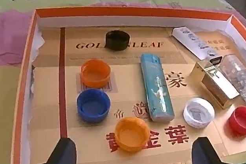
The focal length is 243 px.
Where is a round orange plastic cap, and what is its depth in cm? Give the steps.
Location: (131, 134)
Edges: (132, 116), (132, 153)
Span in the image = 153 - 116 = 37 px
Actual span: about 3.3 cm
Depth = focal length * actual span / span in the image = 243 * 3.3 / 37 = 21.7 cm
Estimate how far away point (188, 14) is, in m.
0.35
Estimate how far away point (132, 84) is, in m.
0.26
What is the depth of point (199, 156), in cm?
10.7
